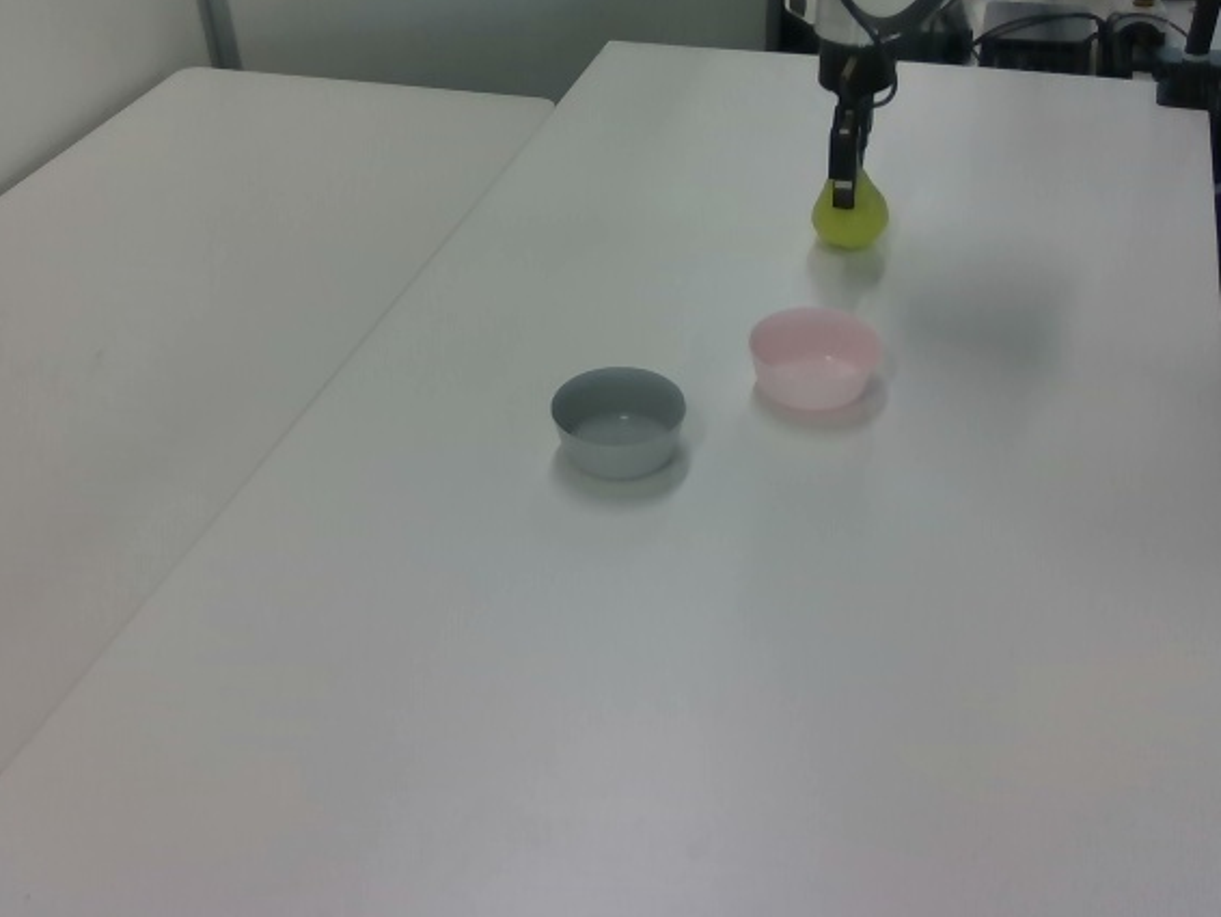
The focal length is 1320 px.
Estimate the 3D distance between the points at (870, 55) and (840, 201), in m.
0.158
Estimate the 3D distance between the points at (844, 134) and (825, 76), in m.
0.063
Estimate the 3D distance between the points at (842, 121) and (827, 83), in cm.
4.1
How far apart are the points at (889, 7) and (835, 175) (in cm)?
24.1
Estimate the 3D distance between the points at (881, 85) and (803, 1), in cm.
11.2
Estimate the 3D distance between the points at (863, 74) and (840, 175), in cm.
10.2
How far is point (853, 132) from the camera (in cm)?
127.7
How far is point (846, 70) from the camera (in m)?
1.271
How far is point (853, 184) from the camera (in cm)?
134.5
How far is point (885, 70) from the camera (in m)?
1.273
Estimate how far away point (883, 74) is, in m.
1.275
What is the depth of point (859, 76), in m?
1.271
